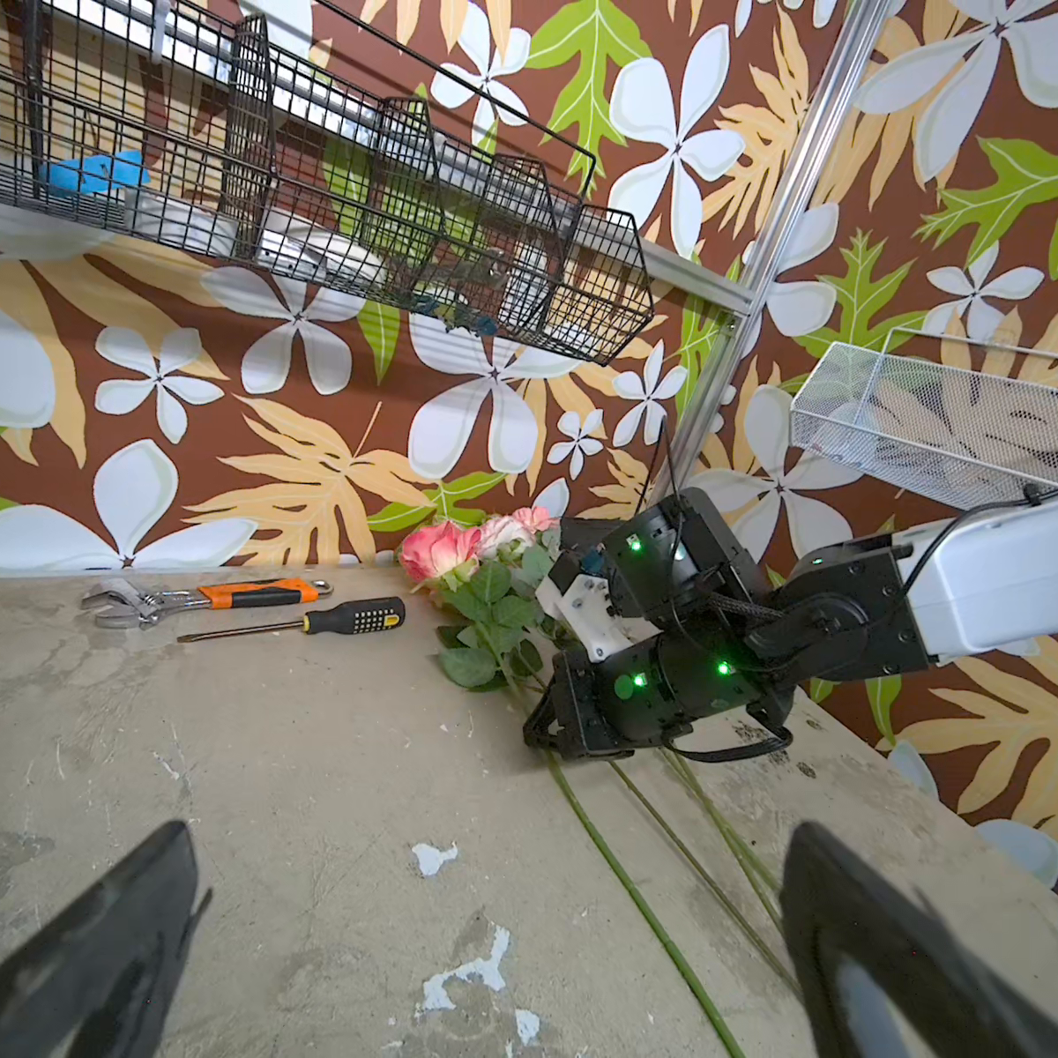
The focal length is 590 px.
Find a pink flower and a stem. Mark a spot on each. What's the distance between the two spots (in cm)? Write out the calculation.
Pink flower: at (438, 548), depth ~ 57.6 cm
Stem: at (709, 1008), depth ~ 34.3 cm
Offset in the image plane ~ 29.9 cm
Depth offset = 57.6 - 34.3 = 23.3 cm
Straight-line distance = sqrt(offset in the image plane**2 + depth offset**2) = sqrt(29.9**2 + 23.3**2) = 37.9 cm
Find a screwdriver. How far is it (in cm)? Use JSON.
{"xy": [362, 614], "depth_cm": 53.4}
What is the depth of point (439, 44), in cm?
49.6
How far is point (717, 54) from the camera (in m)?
0.65
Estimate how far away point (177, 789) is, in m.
0.36
